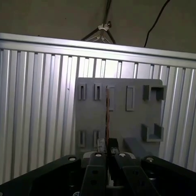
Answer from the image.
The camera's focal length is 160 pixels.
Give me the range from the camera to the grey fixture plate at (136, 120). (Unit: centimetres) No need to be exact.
39 cm
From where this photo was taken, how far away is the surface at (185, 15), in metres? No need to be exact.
1.16 m
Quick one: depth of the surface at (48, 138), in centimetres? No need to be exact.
39 cm
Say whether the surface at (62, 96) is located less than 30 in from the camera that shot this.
Yes
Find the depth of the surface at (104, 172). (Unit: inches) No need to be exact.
4 in
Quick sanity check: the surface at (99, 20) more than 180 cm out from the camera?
No
